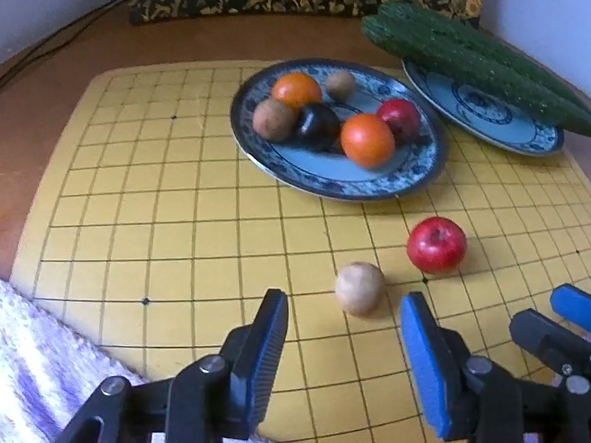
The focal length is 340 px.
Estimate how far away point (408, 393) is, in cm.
13.6
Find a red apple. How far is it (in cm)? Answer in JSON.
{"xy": [435, 244], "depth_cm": 15.9}
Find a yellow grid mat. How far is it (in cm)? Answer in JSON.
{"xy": [162, 222], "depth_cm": 16.3}
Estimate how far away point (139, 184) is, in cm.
17.4
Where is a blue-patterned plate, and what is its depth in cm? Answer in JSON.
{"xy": [401, 177], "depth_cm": 20.8}
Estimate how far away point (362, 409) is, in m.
0.13
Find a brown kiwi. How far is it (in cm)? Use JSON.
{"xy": [359, 287], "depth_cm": 14.4}
